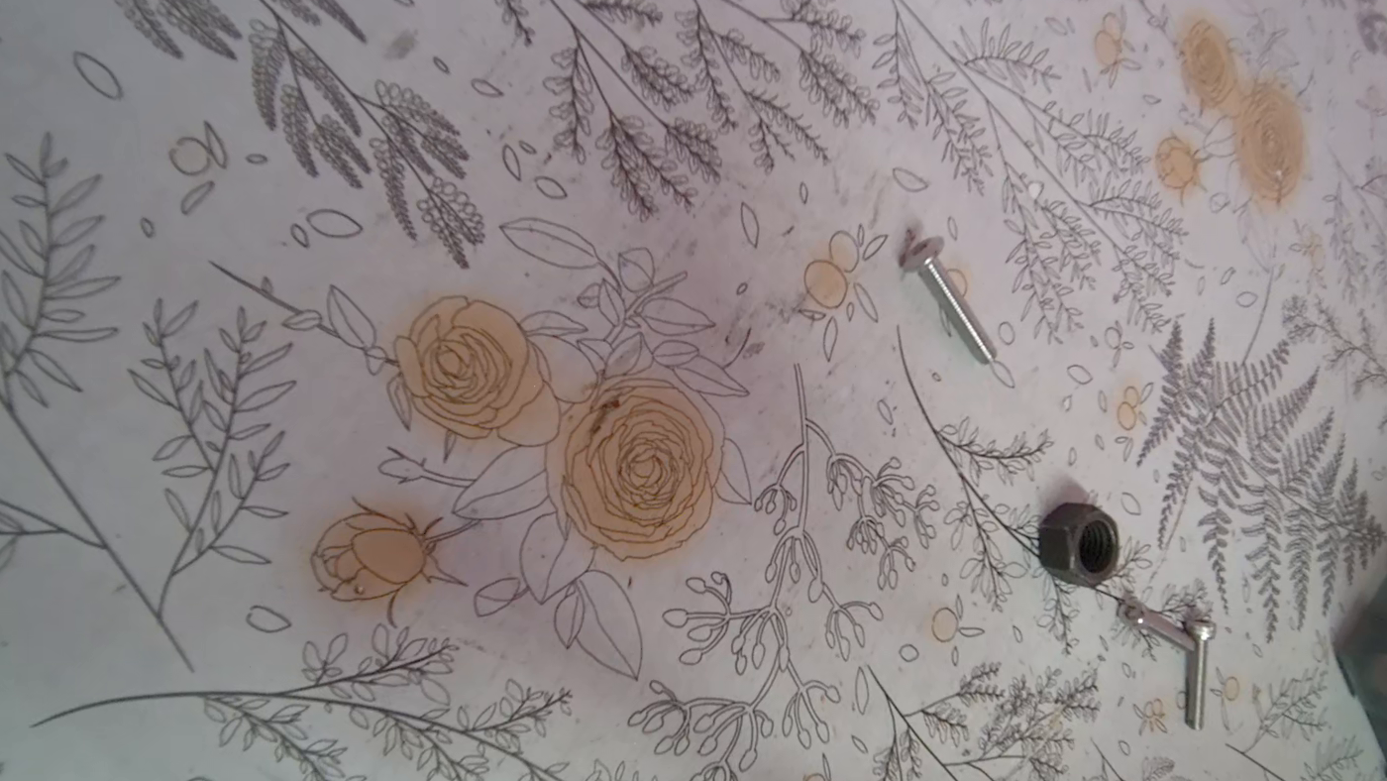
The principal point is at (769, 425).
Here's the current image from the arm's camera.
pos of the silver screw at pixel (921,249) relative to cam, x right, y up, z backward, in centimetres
(4.6, 5.2, -18.1)
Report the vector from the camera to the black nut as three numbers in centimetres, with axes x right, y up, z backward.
(10.0, -2.5, -20.3)
